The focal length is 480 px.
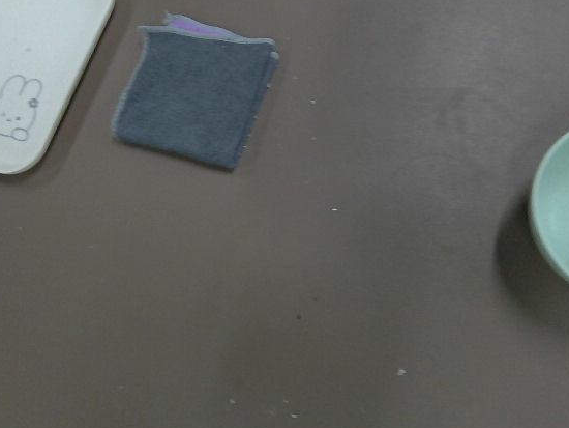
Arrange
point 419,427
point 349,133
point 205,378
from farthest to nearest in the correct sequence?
1. point 349,133
2. point 205,378
3. point 419,427

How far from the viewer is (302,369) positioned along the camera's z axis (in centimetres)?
37.5

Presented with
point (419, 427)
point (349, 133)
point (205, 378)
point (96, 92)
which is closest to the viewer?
point (419, 427)

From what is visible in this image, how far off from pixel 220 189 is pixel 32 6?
290 millimetres

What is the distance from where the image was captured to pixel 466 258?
1.224ft

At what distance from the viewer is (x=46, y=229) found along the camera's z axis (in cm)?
43.8

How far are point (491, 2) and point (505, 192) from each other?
0.18 meters

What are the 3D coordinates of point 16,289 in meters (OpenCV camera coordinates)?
(-0.236, 0.066, 0.429)

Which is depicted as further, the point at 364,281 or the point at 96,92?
the point at 96,92

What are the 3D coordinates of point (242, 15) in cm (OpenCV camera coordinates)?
(-4.0, -19.0, 45.8)

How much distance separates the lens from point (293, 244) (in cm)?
39.9

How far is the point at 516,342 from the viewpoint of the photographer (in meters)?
0.35

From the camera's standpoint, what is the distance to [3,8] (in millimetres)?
504

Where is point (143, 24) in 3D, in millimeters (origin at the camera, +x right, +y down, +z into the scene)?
(-139, -186, 473)

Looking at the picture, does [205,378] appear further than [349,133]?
No

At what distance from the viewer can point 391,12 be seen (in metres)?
0.43

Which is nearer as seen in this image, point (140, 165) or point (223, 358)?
point (223, 358)

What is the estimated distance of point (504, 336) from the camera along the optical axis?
0.36 metres

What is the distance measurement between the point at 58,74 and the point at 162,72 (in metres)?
0.11

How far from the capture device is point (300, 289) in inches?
15.32

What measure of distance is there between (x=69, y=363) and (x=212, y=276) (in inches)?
5.48

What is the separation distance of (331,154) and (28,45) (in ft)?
1.08

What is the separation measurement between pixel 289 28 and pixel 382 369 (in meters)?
0.31
